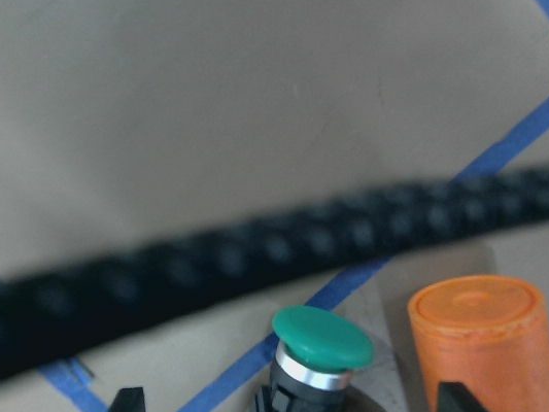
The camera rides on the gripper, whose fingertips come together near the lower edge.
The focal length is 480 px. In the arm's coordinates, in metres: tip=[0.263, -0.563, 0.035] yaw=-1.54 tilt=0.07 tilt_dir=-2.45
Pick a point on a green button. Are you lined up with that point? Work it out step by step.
Green button: at (323, 341)
Spot straight below the gripper: (283, 377)
Gap right in the image: about 0.014 m
Gap up in the image: about 0.014 m
Image right, in the arm's axes = (cos(yaw), sin(yaw)) = (cos(-1.54), sin(-1.54)) = (0.031, -1.000)
Image up, in the arm's axes = (-sin(yaw), cos(yaw)) = (1.000, 0.031)
Move = gap right * image right + gap up * image up = 0.014 * (0.031, -1.000) + 0.014 * (1.000, 0.031) = (0.014, -0.014) m
New position = tip + move = (0.263, -0.563) + (0.014, -0.014) = (0.277, -0.577) m
Length of the move = sqrt(0.014^2 + (-0.014)^2) = 0.01980 m
Lined up (within 0.02 m)? 0.01980 < 0.02, so yes
